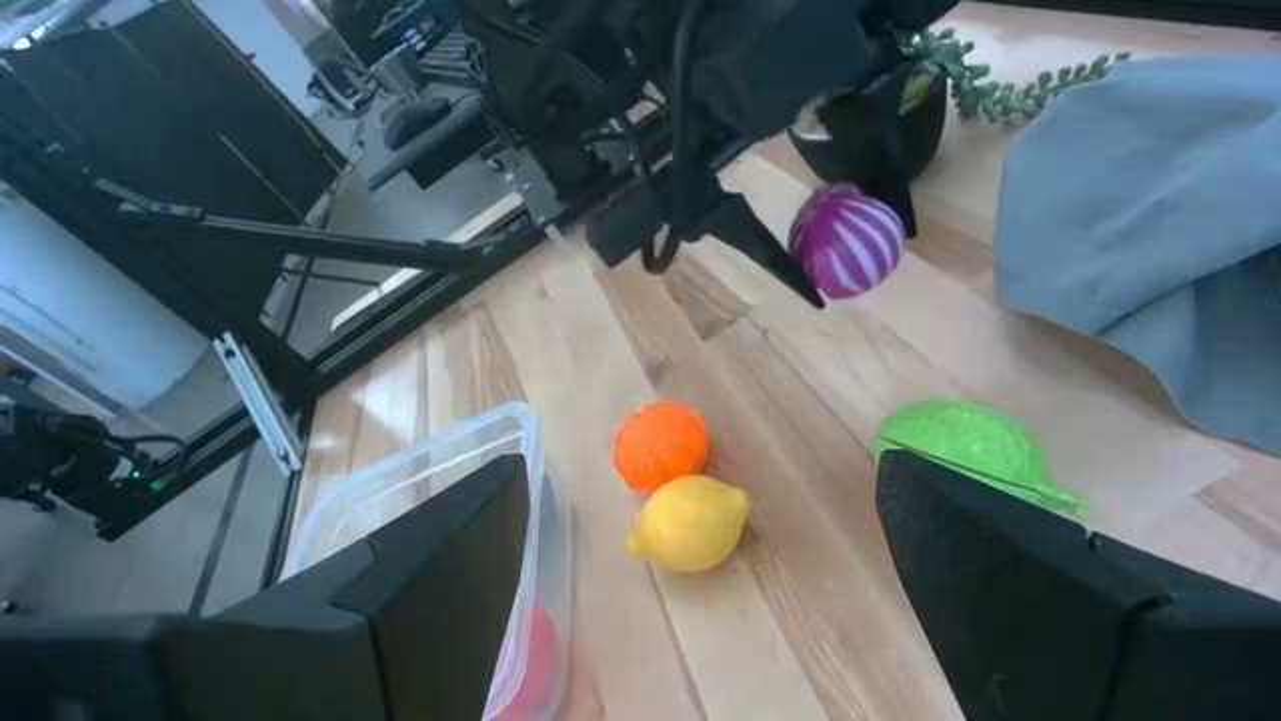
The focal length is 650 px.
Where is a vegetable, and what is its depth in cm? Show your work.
Pixel: (845, 241)
Edges: (805, 201), (883, 279)
Size in pixels = sqrt((883 - 805)**2 + (279 - 201)**2) = 110 px
Physical size ~ 5.2 cm
Depth = focal length * physical size / size in pixels = 650 * 5.2 / 110 = 30.7 cm
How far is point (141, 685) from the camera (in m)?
0.036
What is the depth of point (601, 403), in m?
0.441
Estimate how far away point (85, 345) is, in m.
3.379
